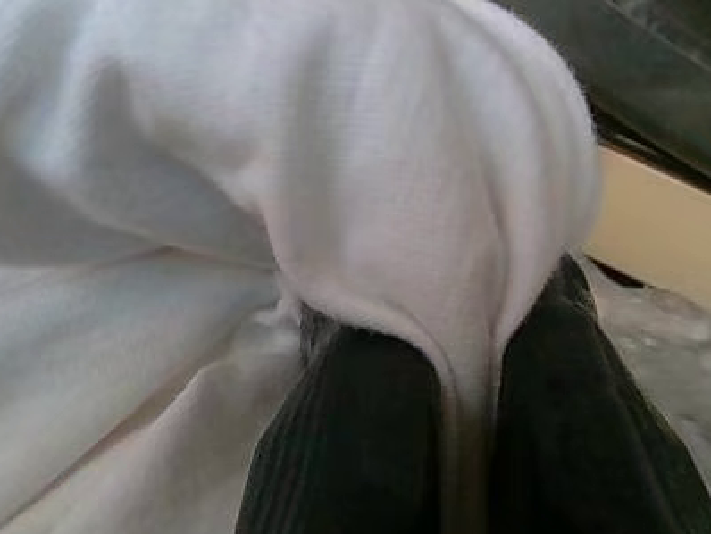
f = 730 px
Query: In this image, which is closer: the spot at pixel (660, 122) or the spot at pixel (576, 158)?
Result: spot at pixel (576, 158)
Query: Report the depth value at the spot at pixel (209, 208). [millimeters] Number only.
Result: 83
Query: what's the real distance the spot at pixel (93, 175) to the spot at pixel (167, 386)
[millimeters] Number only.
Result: 32
